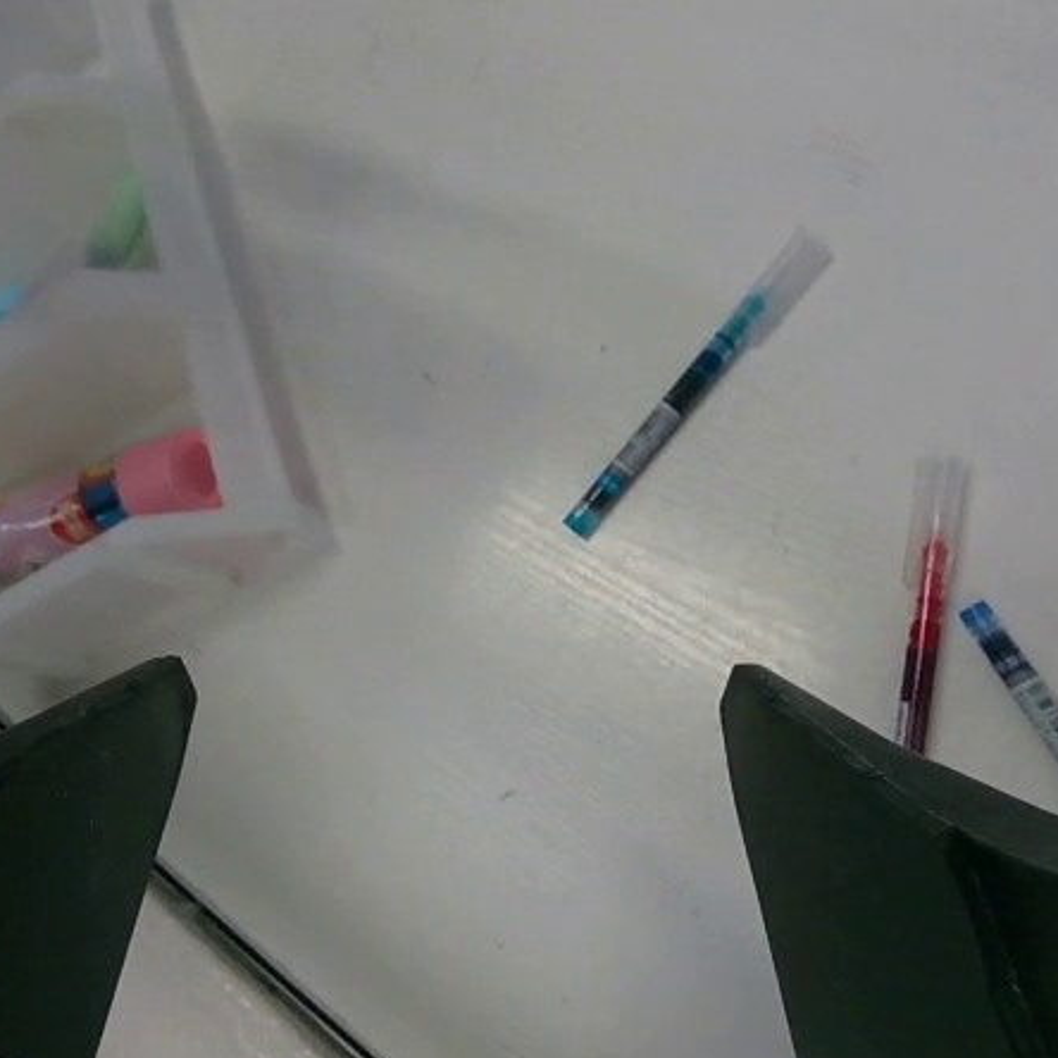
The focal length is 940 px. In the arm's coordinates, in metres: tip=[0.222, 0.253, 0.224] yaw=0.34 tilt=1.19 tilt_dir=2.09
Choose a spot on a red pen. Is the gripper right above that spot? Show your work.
Red pen: at (940, 475)
Spot straight below the gripper: (708, 768)
Error right in the picture: about 0.085 m
Error up in the picture: about 0.095 m
Picture right, in the arm's axes = (cos(yaw), sin(yaw)) = (cos(0.34), sin(0.34)) = (0.943, 0.333)
Picture up, in the arm's axes = (-sin(yaw), cos(yaw)) = (-0.333, 0.943)
Move = error right * picture right + error up * picture up = 0.085 * (0.943, 0.333) + 0.095 * (-0.333, 0.943) = (0.049, 0.118) m
Target = tip + move = (0.222, 0.253) + (0.049, 0.118) = (0.271, 0.371) m
Length of the move = sqrt(0.049^2 + 0.118^2) = 0.128 m
Lined up (within 0.02 m)? 0.128 >= 0.02, so no
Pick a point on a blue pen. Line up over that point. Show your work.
Blue pen: at (804, 260)
Spot straight below the gripper: (708, 768)
Error right in the picture: about 0.049 m
Error up in the picture: about 0.185 m
Picture right, in the arm's axes = (cos(yaw), sin(yaw)) = (cos(0.34), sin(0.34)) = (0.943, 0.333)
Picture up, in the arm's axes = (-sin(yaw), cos(yaw)) = (-0.333, 0.943)
Move = error right * picture right + error up * picture up = 0.049 * (0.943, 0.333) + 0.185 * (-0.333, 0.943) = (-0.015, 0.191) m
Target = tip + move = (0.222, 0.253) + (-0.015, 0.191) = (0.207, 0.444) m
Length of the move = sqrt((-0.015)^2 + 0.191^2) = 0.192 m
Lined up already (within 0.02 m)? 0.192 >= 0.02, so no
